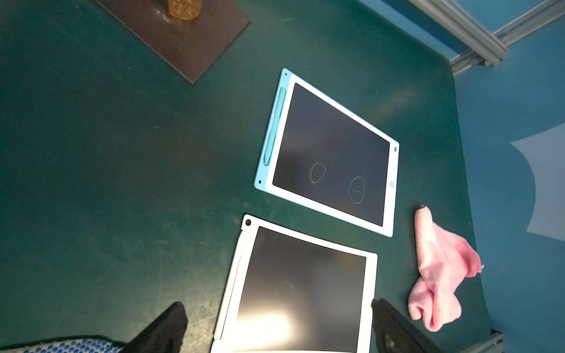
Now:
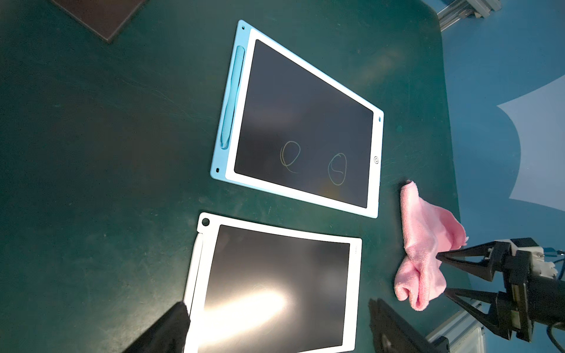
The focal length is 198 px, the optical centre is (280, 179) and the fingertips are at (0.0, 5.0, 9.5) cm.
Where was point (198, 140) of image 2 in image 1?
[246, 157]
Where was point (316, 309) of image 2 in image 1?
[334, 314]
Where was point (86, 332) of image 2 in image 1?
[155, 298]
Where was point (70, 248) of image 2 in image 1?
[152, 230]
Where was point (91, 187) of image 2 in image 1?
[170, 186]
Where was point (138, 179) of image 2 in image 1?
[202, 183]
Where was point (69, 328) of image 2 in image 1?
[144, 292]
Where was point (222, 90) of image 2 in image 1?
[267, 119]
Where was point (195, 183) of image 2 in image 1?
[242, 190]
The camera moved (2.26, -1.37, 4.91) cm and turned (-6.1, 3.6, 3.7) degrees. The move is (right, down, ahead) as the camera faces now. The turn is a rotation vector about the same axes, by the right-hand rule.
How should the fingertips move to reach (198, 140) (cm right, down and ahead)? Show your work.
In image 1: (246, 157)
Lens distortion: small
Without the rotation = (246, 157) rotated by (6.1, -3.6, -3.7) degrees = (230, 138)
Parallax in x = 230 - 198 = 32 px
Pixels from centre = 230 - 280 = -50 px
Depth = (focal length × move right - pixels from centre × move ahead) / parallax = (198 × 2.26 - (-50) × 4.91) / 32 = (447.48 - (-245.5)) / 32 = 692.98 / 32 = 21.7 cm
Right of the camera ≈ -9.1 cm
Down from the camera ≈ -4.0 cm
Offset = (right, down, depth) - fingertips = (-9.1, -4.0, 21.7) - (0.0, 5.0, 9.5) = (-9.1, -9.0, 12.2) cm
Between the fingers? no
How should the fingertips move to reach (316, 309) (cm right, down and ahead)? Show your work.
In image 1: (334, 314)
Lens distortion: small
Without the rotation = (334, 314) rotated by (6.1, -3.6, -3.7) degrees = (325, 280)
Parallax in y = 280 - 309 = -29 px
Pixels from centre = 280 - 179 = 101 px
Depth = (focal length × move down - pixels from centre × move ahead) / parallax = (198 × (-1.37) - 101 × 4.91) / (-29) = (-271.26 - 495.91) / (-29) = -767.17 / (-29) = 26.5 cm
Right of the camera ≈ 4.8 cm
Down from the camera ≈ 16.3 cm
Offset = (right, down, depth) - fingertips = (4.8, 16.3, 26.5) - (0.0, 5.0, 9.5) = (4.8, 11.3, 17.0) cm
Between the fingers? no
